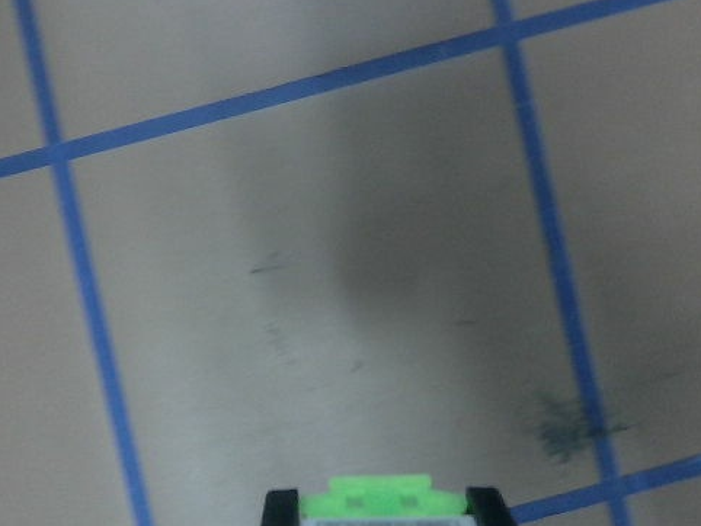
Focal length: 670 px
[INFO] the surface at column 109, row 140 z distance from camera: 353 mm
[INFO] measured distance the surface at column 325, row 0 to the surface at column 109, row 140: 134 mm
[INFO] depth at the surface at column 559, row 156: 351 mm
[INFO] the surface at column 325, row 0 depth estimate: 353 mm
